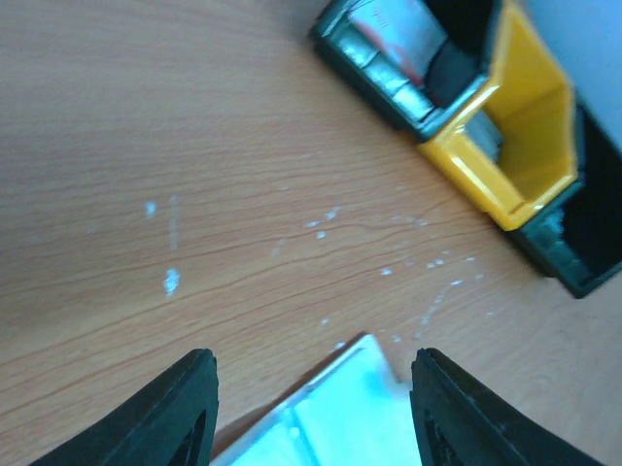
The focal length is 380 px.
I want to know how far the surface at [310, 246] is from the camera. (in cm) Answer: 24.4 cm.
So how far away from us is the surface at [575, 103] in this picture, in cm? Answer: 37.8 cm.
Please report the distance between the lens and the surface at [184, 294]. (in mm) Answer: 191 mm.
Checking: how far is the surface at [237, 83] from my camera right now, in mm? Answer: 247 mm.
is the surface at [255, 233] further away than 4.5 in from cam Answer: Yes.
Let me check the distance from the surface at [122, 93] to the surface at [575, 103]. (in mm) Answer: 412 mm.
